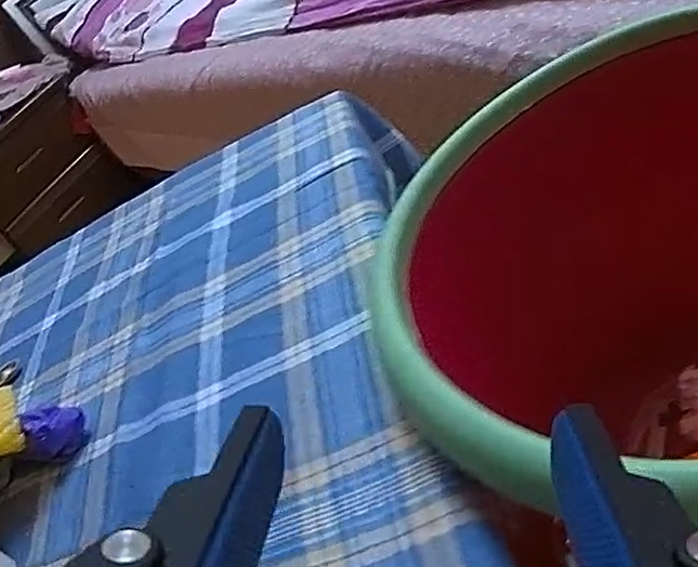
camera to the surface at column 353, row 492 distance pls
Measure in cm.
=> 22.4
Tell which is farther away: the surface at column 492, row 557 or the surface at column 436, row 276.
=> surface at column 436, row 276
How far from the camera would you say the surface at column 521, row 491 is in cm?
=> 17.4
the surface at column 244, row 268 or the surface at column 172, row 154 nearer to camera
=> surface at column 244, row 268
